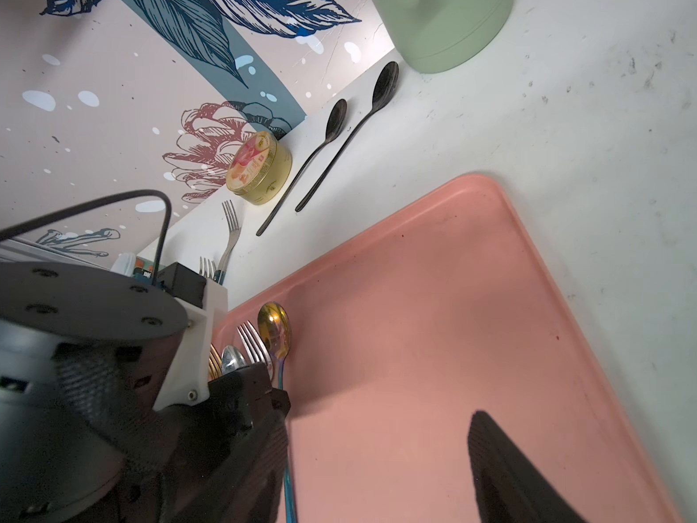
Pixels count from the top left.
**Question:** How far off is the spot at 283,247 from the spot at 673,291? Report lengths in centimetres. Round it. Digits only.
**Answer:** 36

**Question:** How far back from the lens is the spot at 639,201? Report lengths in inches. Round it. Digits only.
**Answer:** 7

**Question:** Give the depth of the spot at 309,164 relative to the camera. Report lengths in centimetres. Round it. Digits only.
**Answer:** 43

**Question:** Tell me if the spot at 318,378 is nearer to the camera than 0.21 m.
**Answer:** no

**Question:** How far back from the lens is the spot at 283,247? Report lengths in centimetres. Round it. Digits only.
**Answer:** 39

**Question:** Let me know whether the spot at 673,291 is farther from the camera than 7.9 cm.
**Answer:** yes

